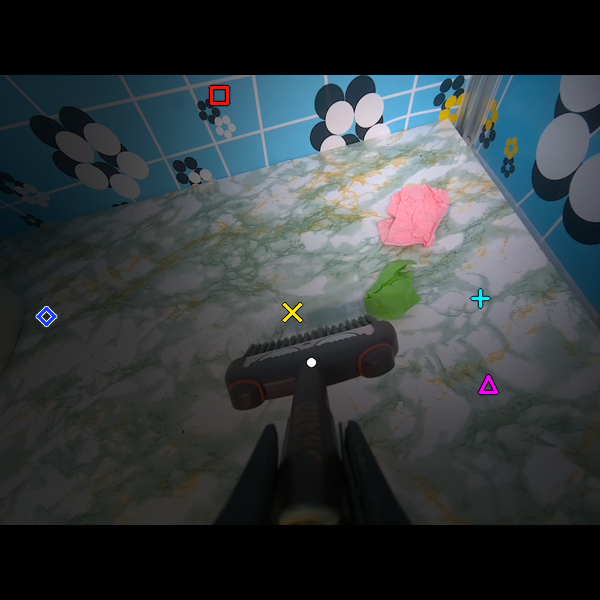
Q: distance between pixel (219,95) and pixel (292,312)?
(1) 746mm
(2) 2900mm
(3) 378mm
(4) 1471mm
3
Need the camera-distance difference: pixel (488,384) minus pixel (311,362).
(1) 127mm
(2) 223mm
1
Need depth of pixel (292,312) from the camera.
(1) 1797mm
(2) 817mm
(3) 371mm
3
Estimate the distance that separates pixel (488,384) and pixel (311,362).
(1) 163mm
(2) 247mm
2
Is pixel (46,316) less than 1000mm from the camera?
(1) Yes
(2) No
1
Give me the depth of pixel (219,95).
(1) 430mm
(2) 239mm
1
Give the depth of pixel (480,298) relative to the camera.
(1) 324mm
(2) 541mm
1
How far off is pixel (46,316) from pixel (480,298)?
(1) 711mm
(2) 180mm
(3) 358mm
1
